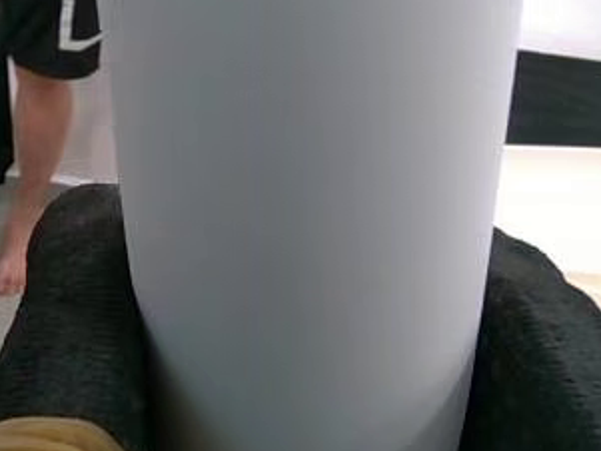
Prompt: What's the spatial distance between the surface at (x=178, y=172) and the surface at (x=230, y=374)?
Response: 18 mm.

Prompt: What's the length of the vector from the surface at (x=396, y=378) to the surface at (x=342, y=260)?
Response: 13 mm.

Prompt: I'd like the distance from the camera to the surface at (x=506, y=394).
Response: 72 mm.

Prompt: Is the camera more than 130 mm away from the surface at (x=196, y=246)? Write 1 for yes and 0 for no.
Response: 0

